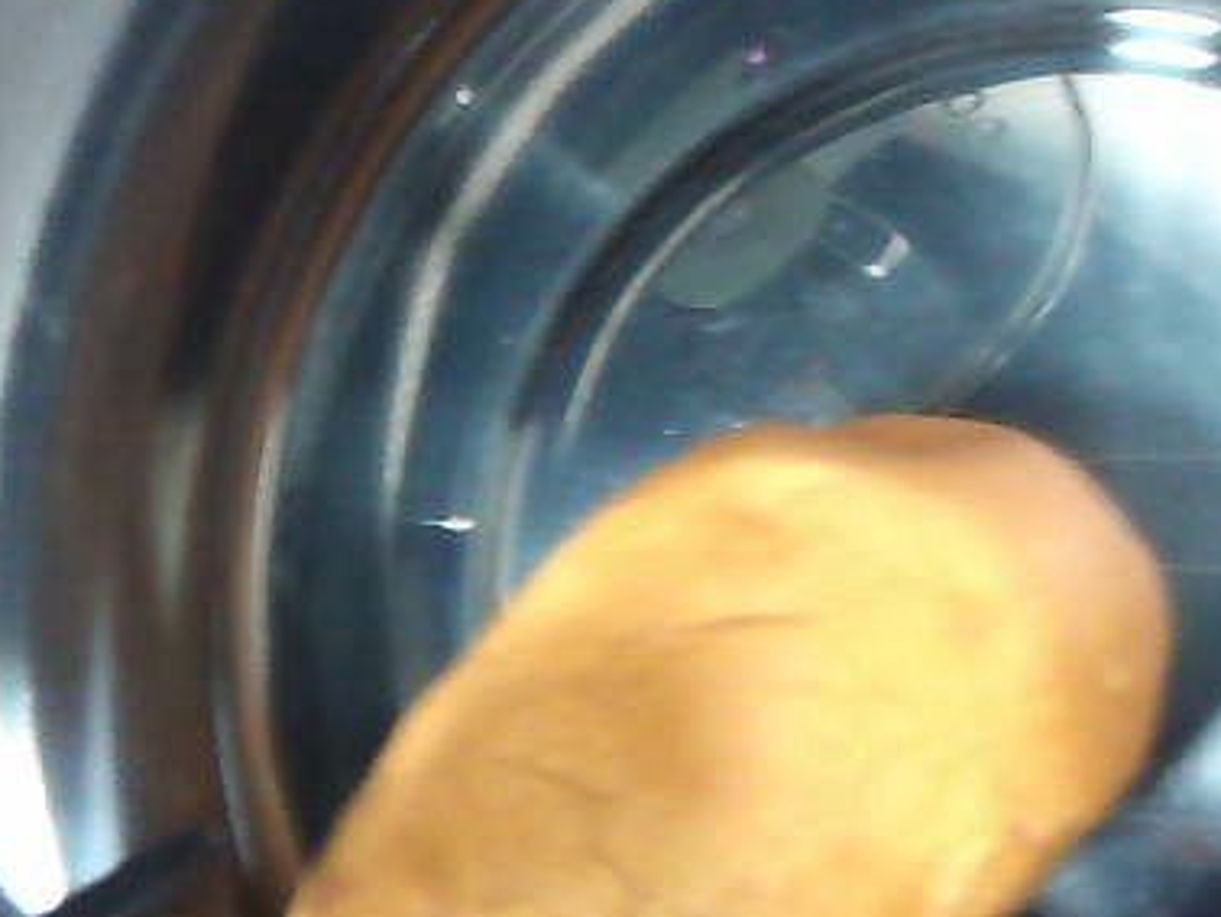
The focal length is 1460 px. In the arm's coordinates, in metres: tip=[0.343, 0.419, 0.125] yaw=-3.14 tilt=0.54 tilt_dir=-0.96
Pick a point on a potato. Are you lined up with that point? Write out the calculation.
Potato: at (717, 821)
Where the gripper would land: (753, 871)
Offset right in the image ≈ 0.002 m
Offset up in the image ≈ 0.006 m
Image right, in the arm's axes = (cos(yaw), sin(yaw)) = (cos(-3.14), sin(-3.14)) = (-1.000, -0.002)
Image up, in the arm's axes = (-sin(yaw), cos(yaw)) = (0.002, -1.000)
Move = offset right × image right + offset up × image up = 0.002 × (-1.000, -0.002) + 0.006 × (0.002, -1.000) = (-0.002, -0.006) m
Target = tip + move = (0.343, 0.419) + (-0.002, -0.006) = (0.341, 0.413) m
Distance to move = √((-0.002)² + (-0.006)²) = 0.006 m
Lined up (within 0.02 m)? 0.006 < 0.02, so yes
